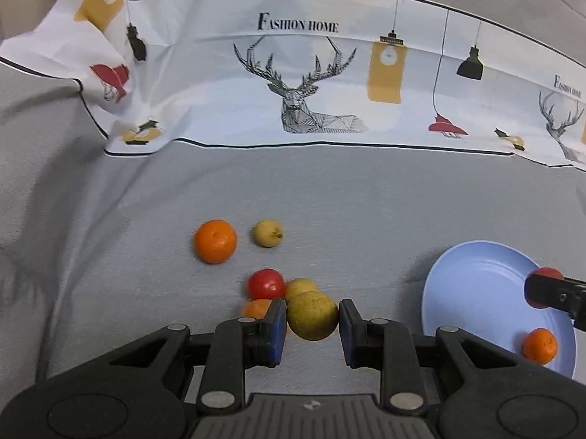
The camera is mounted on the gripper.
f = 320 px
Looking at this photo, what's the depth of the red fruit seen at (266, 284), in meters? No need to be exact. Roughly 0.25m from the viewpoint.
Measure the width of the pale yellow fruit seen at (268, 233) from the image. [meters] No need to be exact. Approximately 0.03m.
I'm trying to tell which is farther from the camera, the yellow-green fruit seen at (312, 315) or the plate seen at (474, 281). The plate is the farther one.
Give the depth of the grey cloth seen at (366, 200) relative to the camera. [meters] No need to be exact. The grey cloth seen at (366, 200) sits about 0.37m away.
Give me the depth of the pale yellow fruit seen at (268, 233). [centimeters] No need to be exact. Approximately 29cm.
